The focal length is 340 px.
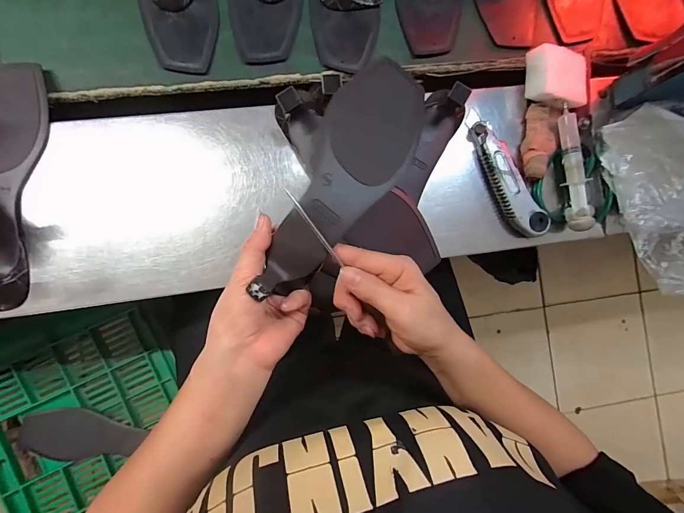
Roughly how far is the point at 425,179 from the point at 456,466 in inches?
11.38

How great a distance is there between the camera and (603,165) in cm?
41.6

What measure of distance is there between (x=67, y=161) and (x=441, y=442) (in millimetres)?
438

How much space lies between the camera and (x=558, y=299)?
125.6cm

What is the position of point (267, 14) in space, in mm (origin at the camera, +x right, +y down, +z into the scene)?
(-89, -289, 408)

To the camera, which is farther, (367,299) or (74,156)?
(74,156)

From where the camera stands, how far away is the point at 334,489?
0.205 metres

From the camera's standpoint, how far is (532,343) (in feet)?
4.203

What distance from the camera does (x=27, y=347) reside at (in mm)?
556

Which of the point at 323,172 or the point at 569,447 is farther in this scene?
the point at 569,447

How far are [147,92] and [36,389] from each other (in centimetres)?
51.9

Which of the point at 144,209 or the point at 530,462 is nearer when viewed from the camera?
the point at 530,462

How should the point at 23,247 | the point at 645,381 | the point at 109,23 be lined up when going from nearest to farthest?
the point at 23,247 → the point at 109,23 → the point at 645,381

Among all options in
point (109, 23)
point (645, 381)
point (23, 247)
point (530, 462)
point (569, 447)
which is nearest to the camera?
point (530, 462)

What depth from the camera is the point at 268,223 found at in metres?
0.285

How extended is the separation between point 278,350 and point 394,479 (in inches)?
5.04

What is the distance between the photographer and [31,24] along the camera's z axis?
37.7 centimetres

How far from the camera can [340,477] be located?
0.210 meters

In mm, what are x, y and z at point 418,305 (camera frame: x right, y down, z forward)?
(60, 39, 266)

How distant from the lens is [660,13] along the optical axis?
46.6cm

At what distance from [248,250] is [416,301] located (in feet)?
0.464

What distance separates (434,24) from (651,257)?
37.0cm

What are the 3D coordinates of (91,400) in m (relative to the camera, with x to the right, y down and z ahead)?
(-0.421, 0.242, 0.574)
